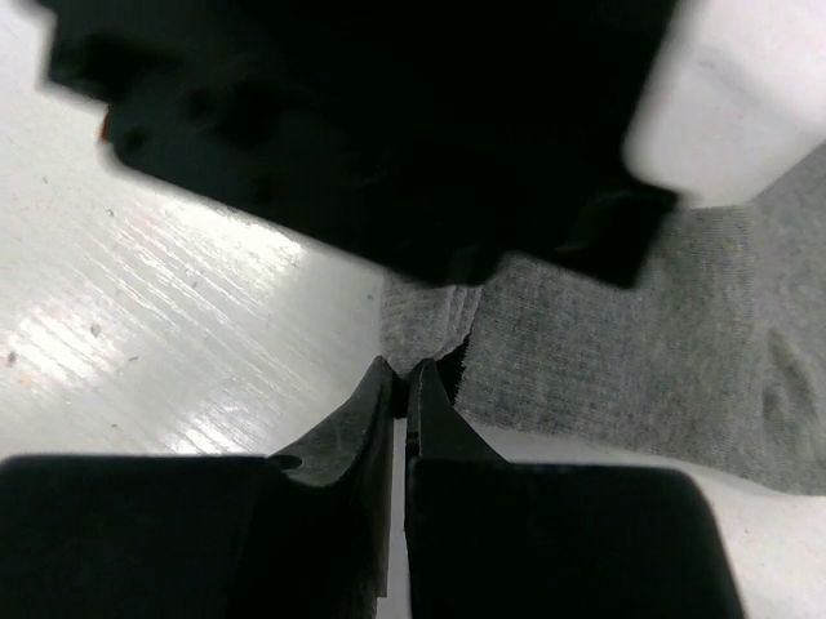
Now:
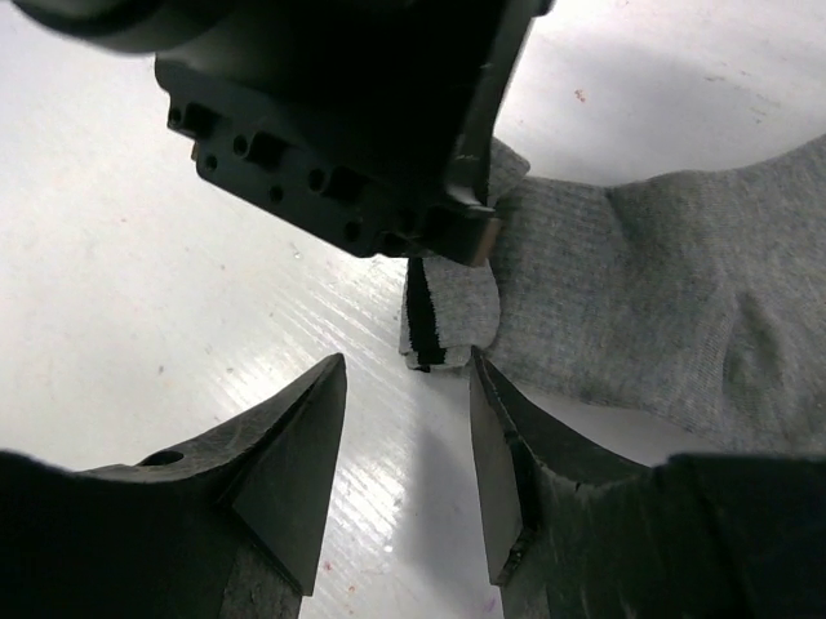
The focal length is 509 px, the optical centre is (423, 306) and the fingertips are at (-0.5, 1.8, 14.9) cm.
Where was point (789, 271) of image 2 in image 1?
[796, 300]
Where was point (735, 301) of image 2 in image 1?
[765, 339]
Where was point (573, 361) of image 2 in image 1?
[615, 405]
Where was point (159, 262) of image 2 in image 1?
out of view
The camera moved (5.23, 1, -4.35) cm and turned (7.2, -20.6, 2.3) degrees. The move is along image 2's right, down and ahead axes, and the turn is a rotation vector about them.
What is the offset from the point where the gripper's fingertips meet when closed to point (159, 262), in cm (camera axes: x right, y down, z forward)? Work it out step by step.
Same point in image 1: out of view, so can't triangulate
Estimated depth ≈ 23.1 cm
Right of the camera = (x − centre x) × depth / focal length = (159 − 423) × 23.1 / 509 = -12.0 cm
Down from the camera = (y − centre y) × depth / focal length = (262 − 306) × 23.1 / 509 = -2.0 cm
From the fingertips = (right, down, depth) − fingertips = (-12.0, -2.0, 23.1) − (-0.5, 1.8, 14.9) = (-11.5, -3.8, 8.2) cm
Between the fingers? no
